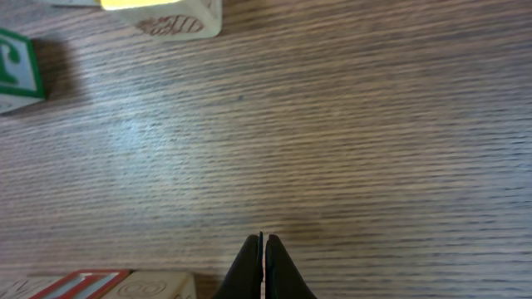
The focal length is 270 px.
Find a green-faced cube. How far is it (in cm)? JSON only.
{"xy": [21, 85], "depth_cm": 11.4}
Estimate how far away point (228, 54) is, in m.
0.11
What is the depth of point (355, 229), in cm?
10.4
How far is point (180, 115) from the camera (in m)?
0.11
